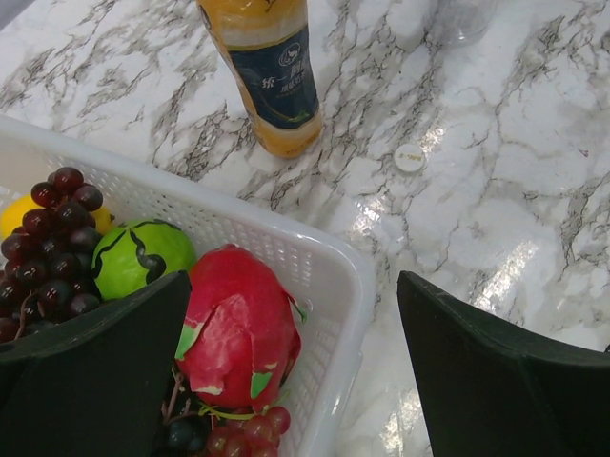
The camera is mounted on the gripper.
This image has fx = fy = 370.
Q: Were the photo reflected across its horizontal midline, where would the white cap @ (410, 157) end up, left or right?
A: right
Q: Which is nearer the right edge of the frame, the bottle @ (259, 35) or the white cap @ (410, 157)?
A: the white cap
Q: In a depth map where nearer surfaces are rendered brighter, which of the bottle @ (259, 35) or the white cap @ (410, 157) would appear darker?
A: the white cap
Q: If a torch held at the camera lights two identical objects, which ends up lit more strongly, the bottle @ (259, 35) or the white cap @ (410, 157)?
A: the bottle
